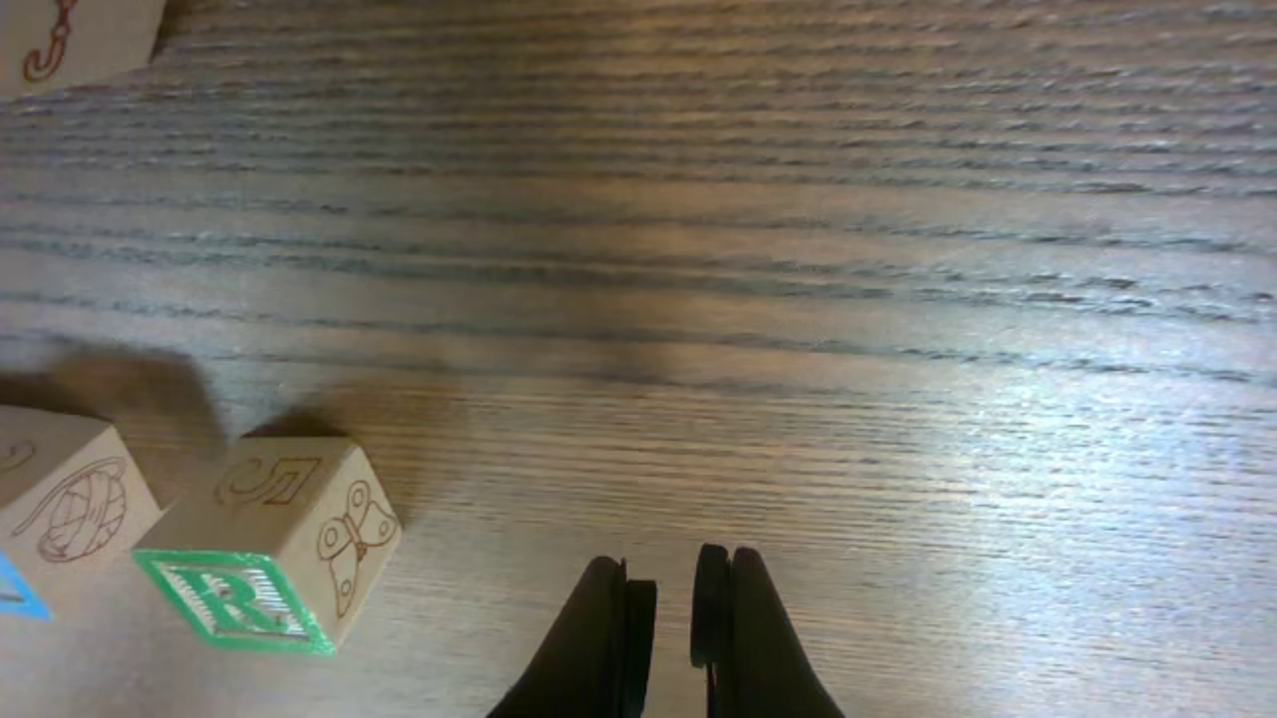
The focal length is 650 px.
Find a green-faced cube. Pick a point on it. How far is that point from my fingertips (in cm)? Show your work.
Where the fingertips would meet: pixel (631, 594), depth ≈ 9.5 cm
Green-faced cube: pixel (268, 549), depth ≈ 11.1 cm
Ahead = object depth − fingertip depth = 11.1 − 9.5 = 1.6 cm
Right of the fingertips ≈ -6.3 cm
Down from the fingertips ≈ -0.2 cm
Total distance = √(ahead² + right² + down²) = √(1.6² + (-6.3)² + (-0.2)²) = 6.5 cm
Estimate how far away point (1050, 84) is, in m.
0.080
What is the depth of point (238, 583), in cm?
11.5
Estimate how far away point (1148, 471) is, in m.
0.108
